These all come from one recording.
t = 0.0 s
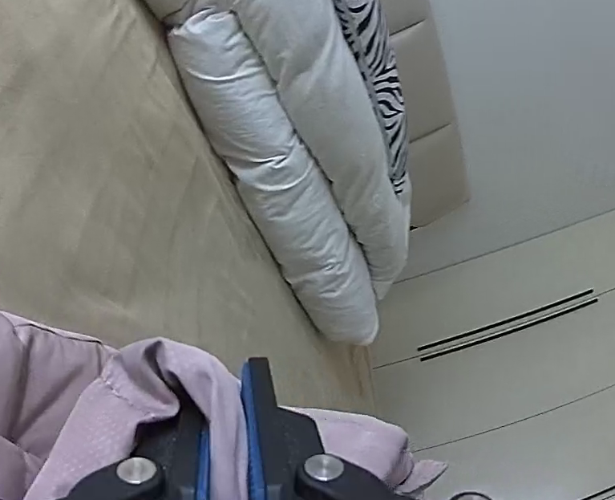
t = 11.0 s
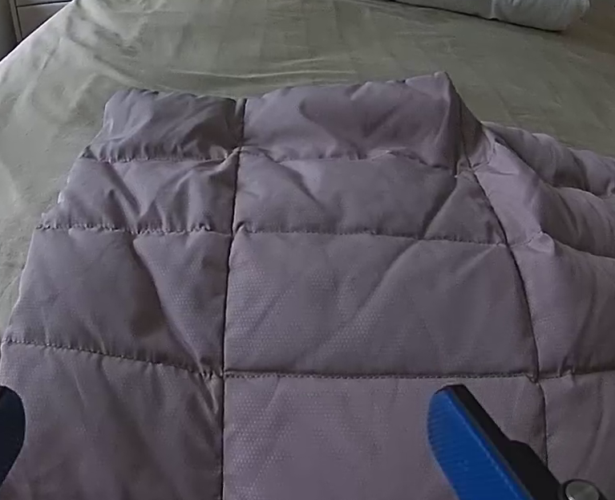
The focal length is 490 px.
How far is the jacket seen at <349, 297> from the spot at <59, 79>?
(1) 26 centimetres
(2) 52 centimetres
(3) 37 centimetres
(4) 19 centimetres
2

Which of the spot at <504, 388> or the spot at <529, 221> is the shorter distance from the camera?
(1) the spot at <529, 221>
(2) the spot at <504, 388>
2

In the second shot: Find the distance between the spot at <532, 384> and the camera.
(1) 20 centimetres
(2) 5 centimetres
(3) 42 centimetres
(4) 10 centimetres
1

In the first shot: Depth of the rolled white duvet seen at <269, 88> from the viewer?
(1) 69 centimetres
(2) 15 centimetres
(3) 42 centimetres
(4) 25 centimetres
1

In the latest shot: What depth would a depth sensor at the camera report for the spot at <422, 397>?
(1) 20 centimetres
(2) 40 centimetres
1

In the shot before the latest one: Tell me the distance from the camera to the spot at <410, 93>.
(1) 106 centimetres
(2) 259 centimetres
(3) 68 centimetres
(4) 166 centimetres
4

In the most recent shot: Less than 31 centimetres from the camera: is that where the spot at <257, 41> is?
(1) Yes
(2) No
2

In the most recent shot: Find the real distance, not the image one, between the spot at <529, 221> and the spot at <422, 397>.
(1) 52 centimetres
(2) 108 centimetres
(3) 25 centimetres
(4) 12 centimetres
4

